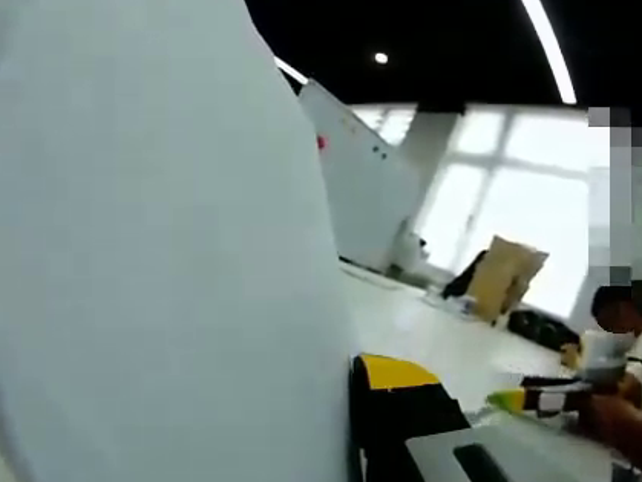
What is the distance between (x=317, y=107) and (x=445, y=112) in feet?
8.845

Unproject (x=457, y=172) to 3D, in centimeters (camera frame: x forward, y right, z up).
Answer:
(296.6, 135.8, 66.9)

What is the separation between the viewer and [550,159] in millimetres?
2239

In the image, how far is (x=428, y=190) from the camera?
315.5 cm

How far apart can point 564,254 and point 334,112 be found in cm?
204.4

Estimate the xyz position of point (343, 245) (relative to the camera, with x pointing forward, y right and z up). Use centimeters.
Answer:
(153.1, 10.9, -2.2)

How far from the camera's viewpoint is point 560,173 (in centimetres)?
214.3

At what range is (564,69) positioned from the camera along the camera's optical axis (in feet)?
5.064

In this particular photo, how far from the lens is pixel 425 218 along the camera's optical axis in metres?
3.086

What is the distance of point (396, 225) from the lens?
1707 mm

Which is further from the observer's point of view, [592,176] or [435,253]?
[435,253]

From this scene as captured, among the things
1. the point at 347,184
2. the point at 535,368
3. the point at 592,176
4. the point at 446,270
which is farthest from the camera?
the point at 446,270

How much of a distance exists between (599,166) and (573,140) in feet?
1.228

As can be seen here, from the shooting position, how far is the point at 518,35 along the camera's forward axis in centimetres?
194.7

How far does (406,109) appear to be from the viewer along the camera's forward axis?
3.775 metres

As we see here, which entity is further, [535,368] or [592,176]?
[592,176]

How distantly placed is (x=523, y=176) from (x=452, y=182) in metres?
0.738

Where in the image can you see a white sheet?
(132,262)
